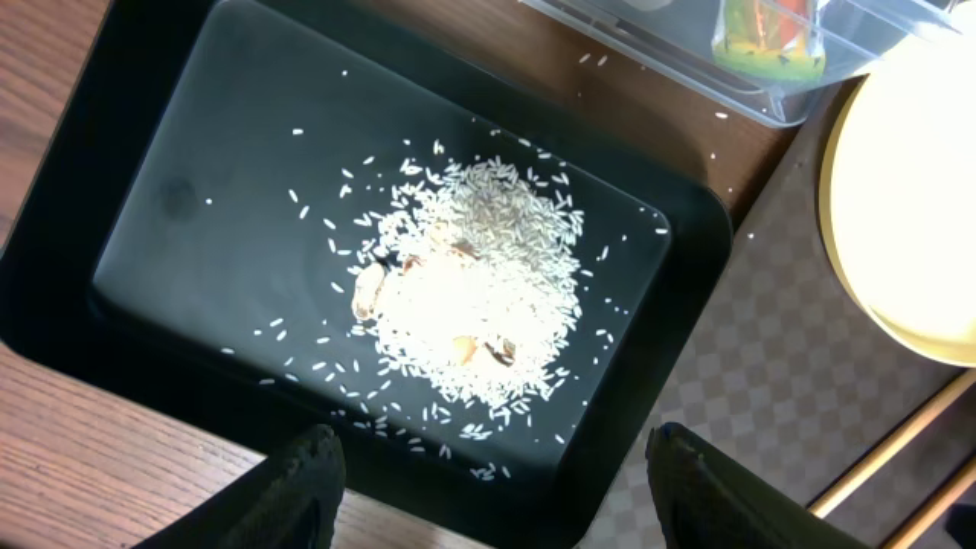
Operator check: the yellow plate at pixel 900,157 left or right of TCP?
Right
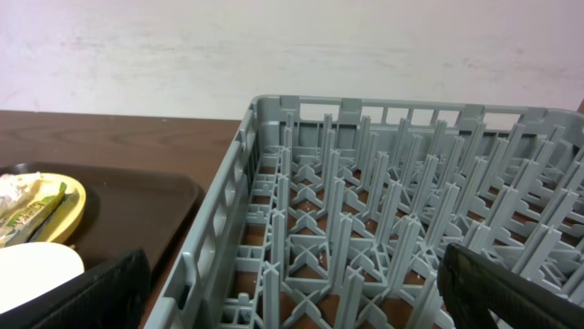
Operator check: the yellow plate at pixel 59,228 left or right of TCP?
Left
